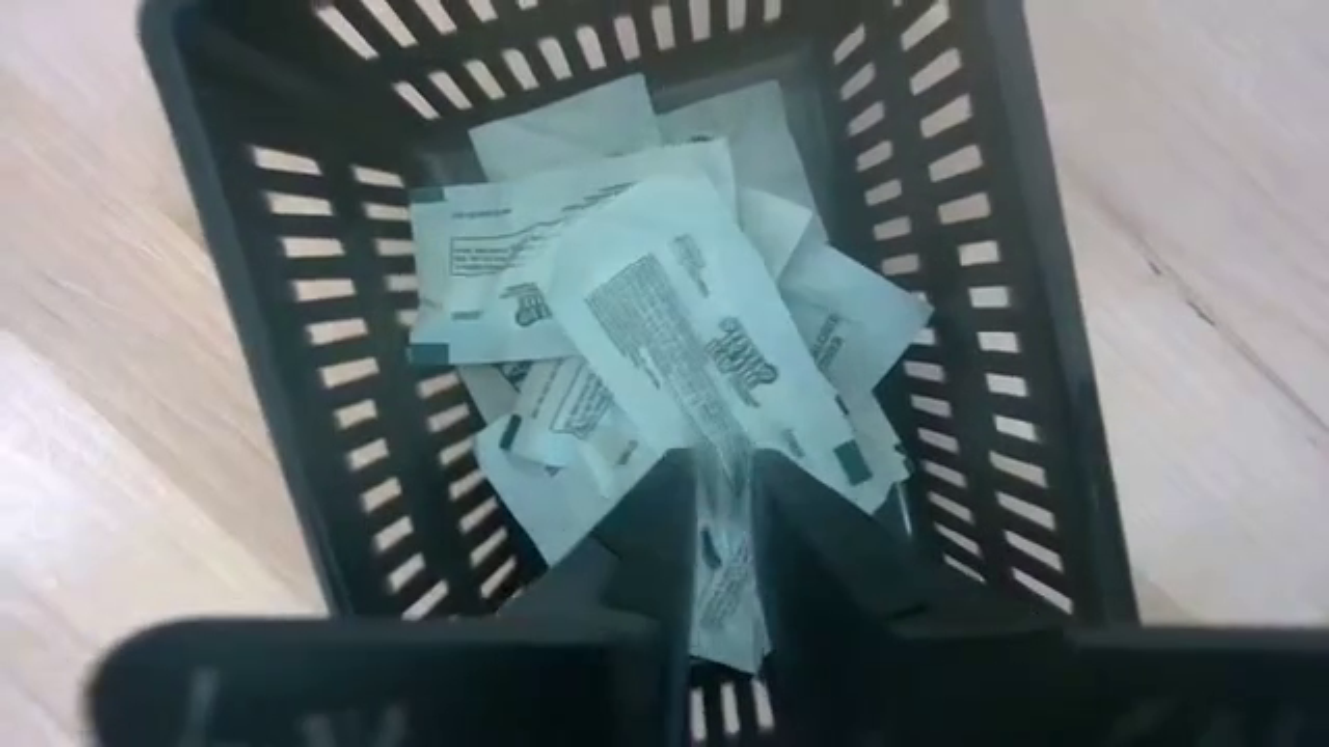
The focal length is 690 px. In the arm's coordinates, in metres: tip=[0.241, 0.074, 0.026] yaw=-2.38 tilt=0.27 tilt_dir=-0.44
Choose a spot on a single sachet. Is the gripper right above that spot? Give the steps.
Single sachet: pixel (721, 488)
Spot straight below the gripper: (727, 479)
Offset right in the image ≈ -0.001 m
Offset up in the image ≈ -0.002 m
Image right, in the arm's axes = (cos(yaw), sin(yaw)) = (cos(-2.38), sin(-2.38)) = (-0.724, -0.690)
Image up, in the arm's axes = (-sin(yaw), cos(yaw)) = (0.690, -0.724)
Move = offset right × image right + offset up × image up = -0.001 × (-0.724, -0.690) + (-0.002) × (0.690, -0.724) = (-0.001, 0.002) m
Target = tip + move = (0.241, 0.074) + (-0.001, 0.002) = (0.240, 0.076) m
Length of the move = √((-0.001)² + 0.002²) = 0.002 m
Lined up (within 0.02 m)? 0.002 < 0.02, so yes
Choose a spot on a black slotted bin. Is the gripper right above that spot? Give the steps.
Black slotted bin: pixel (252, 335)
Spot straight below the gripper: (727, 479)
Offset right in the image ≈ -0.068 m
Offset up in the image ≈ 0.025 m
Image right, in the arm's axes = (cos(yaw), sin(yaw)) = (cos(-2.38), sin(-2.38)) = (-0.724, -0.690)
Image up, in the arm's axes = (-sin(yaw), cos(yaw)) = (0.690, -0.724)
Move = offset right × image right + offset up × image up = -0.068 × (-0.724, -0.690) + 0.025 × (0.690, -0.724) = (0.066, 0.029) m
Target = tip + move = (0.241, 0.074) + (0.066, 0.029) = (0.307, 0.103) m
Length of the move = √(0.066² + 0.029²) = 0.072 m
Lined up (within 0.02 m)? 0.072 ≥ 0.02, so no
